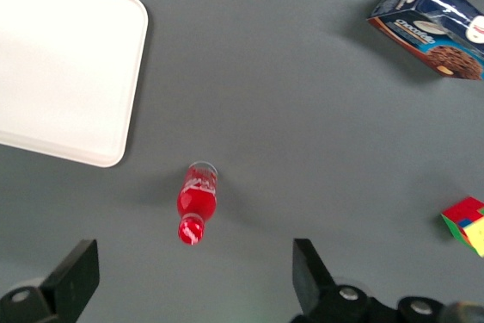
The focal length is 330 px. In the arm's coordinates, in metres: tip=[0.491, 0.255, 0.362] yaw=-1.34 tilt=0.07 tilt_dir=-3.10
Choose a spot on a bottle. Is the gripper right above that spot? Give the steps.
Bottle: at (196, 201)
Spot straight below the gripper: (210, 119)
Gap right in the picture ≈ -0.018 m
Gap up in the picture ≈ -0.084 m
Picture right, in the arm's axes = (cos(yaw), sin(yaw)) = (cos(-1.34), sin(-1.34)) = (0.229, -0.973)
Picture up, in the arm's axes = (-sin(yaw), cos(yaw)) = (0.973, 0.229)
Move = gap right · picture right + gap up · picture up = -0.018 · (0.229, -0.973) + (-0.084) · (0.973, 0.229) = (-0.086, -0.002) m
Target = tip + move = (0.491, 0.255) + (-0.086, -0.002) = (0.405, 0.253) m
Distance to move = √((-0.086)² + (-0.002)²) = 0.086 m
Lined up (within 0.02 m)? 0.086 ≥ 0.02, so no
